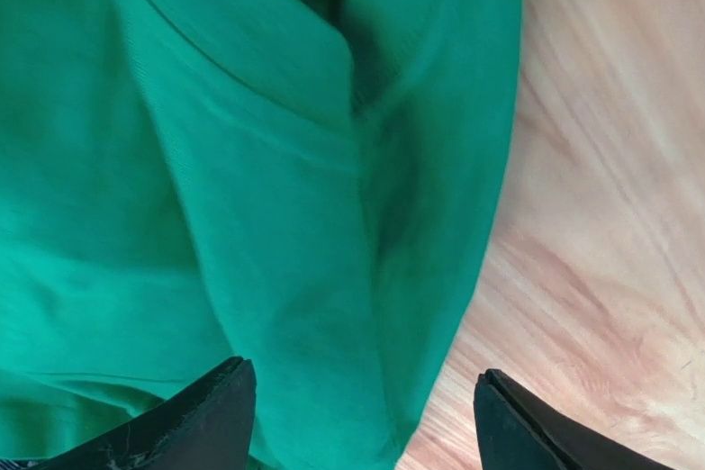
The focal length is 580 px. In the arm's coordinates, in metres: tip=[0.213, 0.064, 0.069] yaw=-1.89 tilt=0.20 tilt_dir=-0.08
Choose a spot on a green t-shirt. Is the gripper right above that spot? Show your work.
Green t-shirt: pixel (142, 182)
Spot straight below the gripper: (371, 270)
Error right in the picture ≈ -0.075 m
Error up in the picture ≈ 0.023 m
Picture right, in the arm's axes = (cos(yaw), sin(yaw)) = (cos(-1.89), sin(-1.89)) = (-0.314, -0.949)
Picture up, in the arm's axes = (-sin(yaw), cos(yaw)) = (0.949, -0.314)
Move = error right × picture right + error up × picture up = -0.075 × (-0.314, -0.949) + 0.023 × (0.949, -0.314) = (0.045, 0.064) m
Target = tip + move = (0.213, 0.064) + (0.045, 0.064) = (0.258, 0.128) m
Length of the move = √(0.045² + 0.064²) = 0.078 m
Lined up (within 0.02 m)? 0.078 ≥ 0.02, so no
